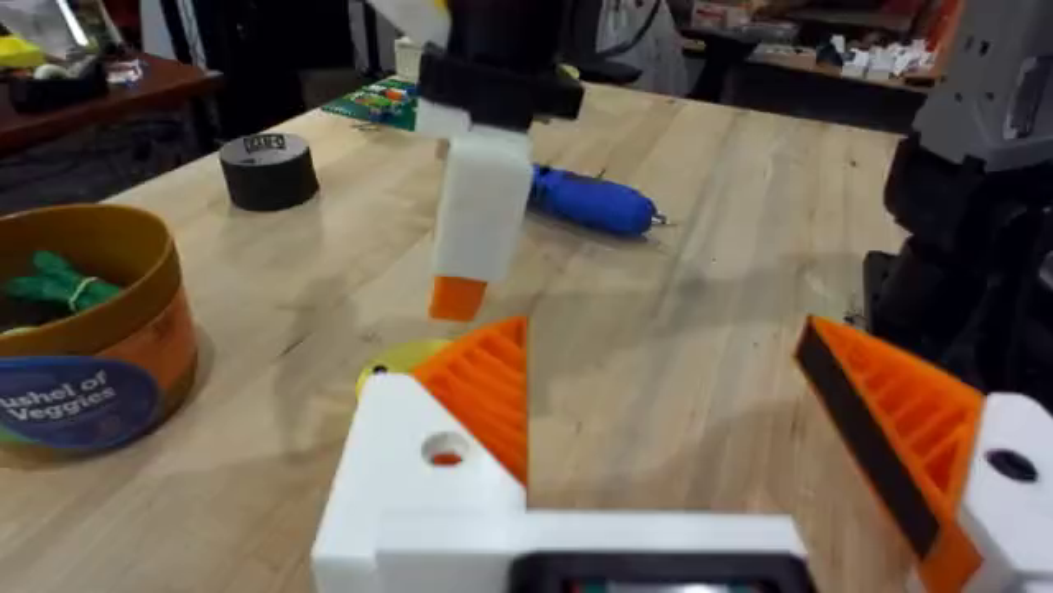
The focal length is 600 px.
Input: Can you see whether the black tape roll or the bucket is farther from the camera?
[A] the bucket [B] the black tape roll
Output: B
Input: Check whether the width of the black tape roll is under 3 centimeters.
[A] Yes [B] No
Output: B
